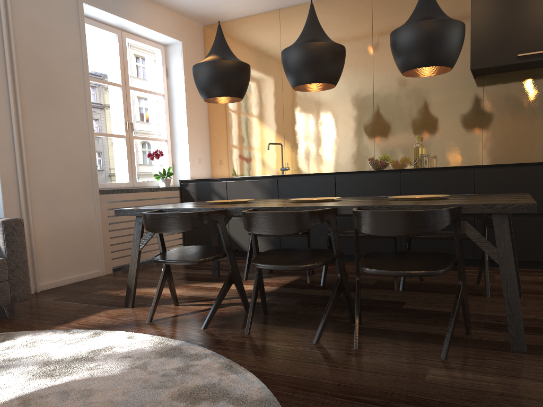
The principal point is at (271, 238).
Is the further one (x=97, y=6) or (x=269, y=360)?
(x=97, y=6)

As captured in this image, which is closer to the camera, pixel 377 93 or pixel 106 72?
pixel 377 93

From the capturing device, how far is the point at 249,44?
560 centimetres

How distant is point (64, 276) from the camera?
4103 mm

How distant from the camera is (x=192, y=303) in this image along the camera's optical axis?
326cm

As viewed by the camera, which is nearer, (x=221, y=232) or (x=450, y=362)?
(x=450, y=362)

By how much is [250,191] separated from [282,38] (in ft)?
6.11

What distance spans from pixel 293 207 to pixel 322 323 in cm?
64

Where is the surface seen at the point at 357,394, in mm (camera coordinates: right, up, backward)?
(327, -592, -1781)

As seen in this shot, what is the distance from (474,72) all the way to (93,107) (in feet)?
187

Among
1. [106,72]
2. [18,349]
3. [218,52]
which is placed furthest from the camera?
[106,72]

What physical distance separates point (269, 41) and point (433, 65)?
3.33 metres

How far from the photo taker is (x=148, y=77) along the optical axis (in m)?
49.2

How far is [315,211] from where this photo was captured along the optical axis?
2.32m

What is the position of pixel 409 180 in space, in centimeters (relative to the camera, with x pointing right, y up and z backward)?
(126, 53, -428)

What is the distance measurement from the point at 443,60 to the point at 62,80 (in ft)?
10.3

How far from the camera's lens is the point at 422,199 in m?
2.71

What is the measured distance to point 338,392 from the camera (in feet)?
5.91

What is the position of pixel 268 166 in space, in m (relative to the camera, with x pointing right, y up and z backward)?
(-0.04, 0.88, -5.69)

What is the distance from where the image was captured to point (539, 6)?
152 inches

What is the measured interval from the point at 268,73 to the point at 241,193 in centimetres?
156

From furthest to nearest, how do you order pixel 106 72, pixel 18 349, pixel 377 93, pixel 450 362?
pixel 106 72 → pixel 377 93 → pixel 18 349 → pixel 450 362

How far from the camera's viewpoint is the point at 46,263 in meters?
3.94
